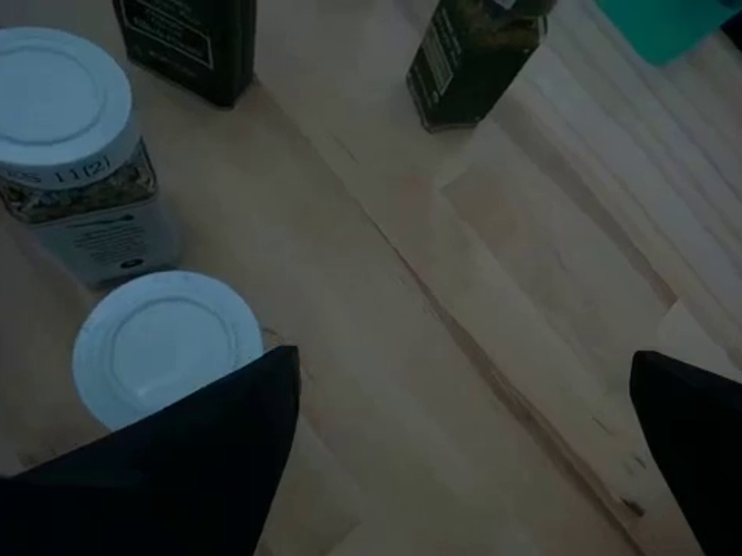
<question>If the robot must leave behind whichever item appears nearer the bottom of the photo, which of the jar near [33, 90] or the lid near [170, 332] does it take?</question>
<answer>The jar.</answer>
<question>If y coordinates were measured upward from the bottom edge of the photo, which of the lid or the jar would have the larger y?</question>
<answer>The jar.</answer>
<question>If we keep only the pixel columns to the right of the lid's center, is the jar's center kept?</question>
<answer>No.</answer>
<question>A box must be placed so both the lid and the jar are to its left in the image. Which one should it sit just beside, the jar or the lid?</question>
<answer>The lid.</answer>
